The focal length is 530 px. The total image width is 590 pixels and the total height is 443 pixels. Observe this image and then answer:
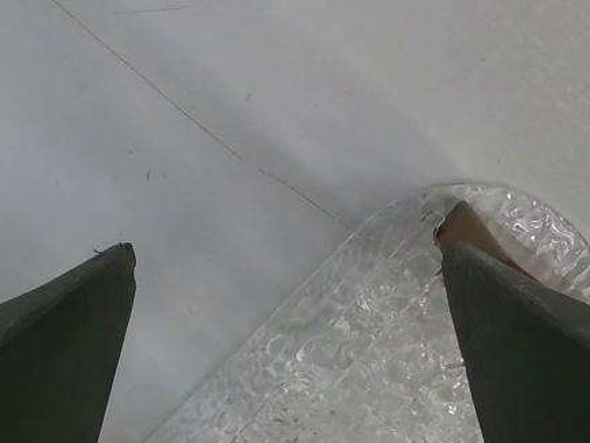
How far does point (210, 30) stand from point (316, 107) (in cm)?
5.5

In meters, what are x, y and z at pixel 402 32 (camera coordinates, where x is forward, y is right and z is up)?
(0.208, 0.043, 0.076)

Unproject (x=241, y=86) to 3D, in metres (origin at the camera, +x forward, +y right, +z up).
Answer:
(0.222, -0.022, 0.057)

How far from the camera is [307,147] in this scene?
0.737ft

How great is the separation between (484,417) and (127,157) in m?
0.179

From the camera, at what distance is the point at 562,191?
21.5 cm

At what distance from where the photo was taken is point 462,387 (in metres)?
0.240

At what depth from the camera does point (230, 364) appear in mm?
254

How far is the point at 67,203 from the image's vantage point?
0.246 m

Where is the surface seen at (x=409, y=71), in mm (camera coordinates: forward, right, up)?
(211, 46, 60)

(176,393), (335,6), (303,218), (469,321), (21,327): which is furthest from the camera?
(176,393)

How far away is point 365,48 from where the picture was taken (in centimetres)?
21.1

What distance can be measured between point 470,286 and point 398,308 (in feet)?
0.350

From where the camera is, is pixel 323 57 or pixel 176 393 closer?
pixel 323 57

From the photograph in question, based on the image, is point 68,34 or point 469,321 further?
point 68,34

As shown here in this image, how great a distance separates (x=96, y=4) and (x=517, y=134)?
7.25 inches

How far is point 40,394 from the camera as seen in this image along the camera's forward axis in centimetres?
9.8

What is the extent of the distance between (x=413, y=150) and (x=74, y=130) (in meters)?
0.150

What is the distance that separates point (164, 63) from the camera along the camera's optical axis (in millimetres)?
224

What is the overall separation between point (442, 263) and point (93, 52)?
6.79 inches

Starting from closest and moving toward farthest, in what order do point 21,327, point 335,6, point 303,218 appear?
point 21,327, point 335,6, point 303,218

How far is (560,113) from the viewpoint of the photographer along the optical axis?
20.7cm

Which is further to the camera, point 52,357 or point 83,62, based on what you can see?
point 83,62
